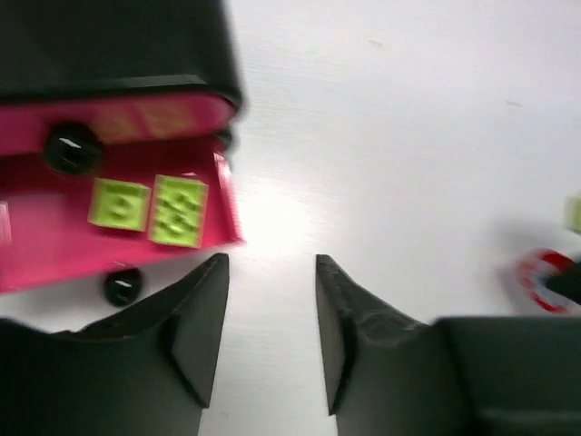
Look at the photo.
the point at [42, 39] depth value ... 7 inches
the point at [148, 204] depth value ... 10 inches
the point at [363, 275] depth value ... 15 inches
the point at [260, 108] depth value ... 15 inches
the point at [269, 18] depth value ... 16 inches
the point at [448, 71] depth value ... 18 inches
